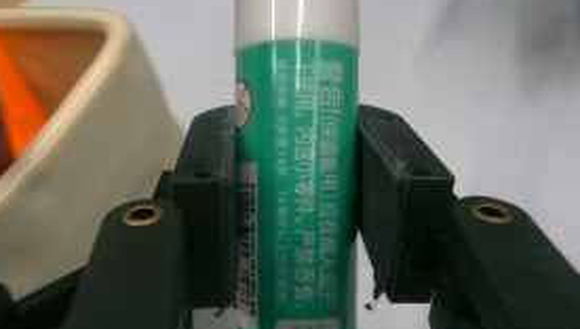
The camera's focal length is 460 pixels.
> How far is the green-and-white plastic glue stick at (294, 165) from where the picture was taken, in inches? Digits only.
3.7
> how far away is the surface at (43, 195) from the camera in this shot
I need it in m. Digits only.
0.096
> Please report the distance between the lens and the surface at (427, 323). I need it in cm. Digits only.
16.8
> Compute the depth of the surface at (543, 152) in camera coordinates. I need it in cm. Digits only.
20.9
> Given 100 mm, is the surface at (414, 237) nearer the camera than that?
yes
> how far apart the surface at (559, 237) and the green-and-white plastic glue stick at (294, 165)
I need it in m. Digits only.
0.139
